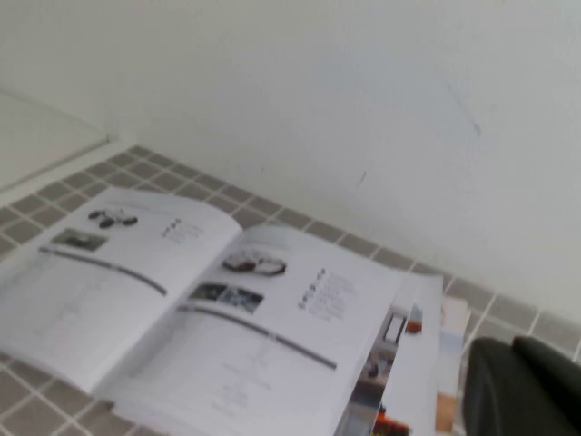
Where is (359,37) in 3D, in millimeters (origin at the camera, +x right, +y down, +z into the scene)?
(70, -189, 544)

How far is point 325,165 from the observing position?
667mm

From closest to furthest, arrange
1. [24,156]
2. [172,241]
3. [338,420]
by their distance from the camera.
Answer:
[338,420] < [172,241] < [24,156]

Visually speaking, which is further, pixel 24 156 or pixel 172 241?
pixel 24 156

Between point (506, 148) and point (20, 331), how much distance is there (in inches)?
19.25

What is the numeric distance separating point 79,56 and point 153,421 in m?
0.57

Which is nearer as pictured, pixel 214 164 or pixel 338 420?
pixel 338 420

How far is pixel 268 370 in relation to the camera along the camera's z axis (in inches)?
19.32

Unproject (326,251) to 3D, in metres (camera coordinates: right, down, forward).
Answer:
(0.043, 0.024, 0.630)

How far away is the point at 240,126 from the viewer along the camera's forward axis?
708 mm

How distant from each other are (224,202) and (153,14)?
0.24 metres

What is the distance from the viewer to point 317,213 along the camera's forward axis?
0.72 metres

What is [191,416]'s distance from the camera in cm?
45.0

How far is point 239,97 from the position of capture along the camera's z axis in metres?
0.68

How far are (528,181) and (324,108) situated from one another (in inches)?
8.93

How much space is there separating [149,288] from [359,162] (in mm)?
273

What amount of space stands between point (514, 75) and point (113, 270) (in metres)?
0.43

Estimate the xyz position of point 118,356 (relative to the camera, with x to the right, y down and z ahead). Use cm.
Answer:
(-15.6, 11.6, 50.9)

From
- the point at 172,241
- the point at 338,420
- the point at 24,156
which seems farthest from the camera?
the point at 24,156

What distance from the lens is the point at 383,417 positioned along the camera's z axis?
483 millimetres

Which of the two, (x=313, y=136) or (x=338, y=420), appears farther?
(x=313, y=136)

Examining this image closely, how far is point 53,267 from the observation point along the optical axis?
1.948ft

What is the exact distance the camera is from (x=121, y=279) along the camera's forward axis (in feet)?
1.88
